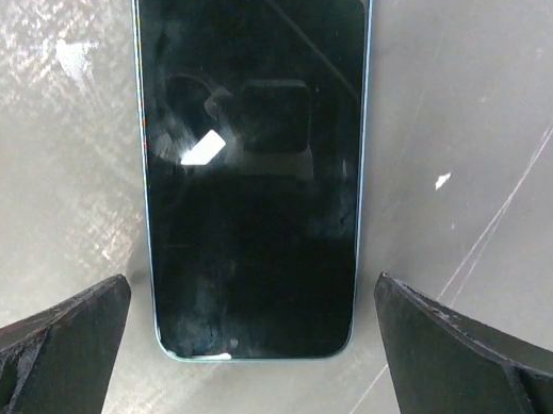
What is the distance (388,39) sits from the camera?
13.5 cm

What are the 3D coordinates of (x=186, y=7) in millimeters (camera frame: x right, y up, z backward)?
(-27, 59, -126)

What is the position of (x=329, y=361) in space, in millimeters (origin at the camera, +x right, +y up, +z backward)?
(21, -61, -161)

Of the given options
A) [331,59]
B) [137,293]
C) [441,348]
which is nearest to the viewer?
[441,348]

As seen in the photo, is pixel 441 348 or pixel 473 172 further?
pixel 473 172

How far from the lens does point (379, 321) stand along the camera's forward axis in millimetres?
146

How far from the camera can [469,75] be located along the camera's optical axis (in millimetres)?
138

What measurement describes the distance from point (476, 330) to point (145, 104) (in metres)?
0.112

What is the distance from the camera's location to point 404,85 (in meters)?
0.138

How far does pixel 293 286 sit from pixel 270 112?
5.9 centimetres

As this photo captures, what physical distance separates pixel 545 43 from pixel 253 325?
13.3cm

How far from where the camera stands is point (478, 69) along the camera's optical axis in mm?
138

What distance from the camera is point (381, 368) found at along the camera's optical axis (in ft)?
0.532

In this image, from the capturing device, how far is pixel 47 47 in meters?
0.133

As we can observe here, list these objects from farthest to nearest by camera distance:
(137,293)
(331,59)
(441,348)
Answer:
(137,293) > (331,59) > (441,348)

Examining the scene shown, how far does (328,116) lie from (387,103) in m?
0.022

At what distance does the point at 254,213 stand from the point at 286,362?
6.4cm

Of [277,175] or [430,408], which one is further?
[277,175]

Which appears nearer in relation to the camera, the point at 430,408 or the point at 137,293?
the point at 430,408

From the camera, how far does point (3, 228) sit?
14.6 cm

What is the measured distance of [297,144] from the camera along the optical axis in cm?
13.4

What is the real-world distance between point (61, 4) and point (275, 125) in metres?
0.077

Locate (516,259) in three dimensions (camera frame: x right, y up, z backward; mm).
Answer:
(87, -19, -153)
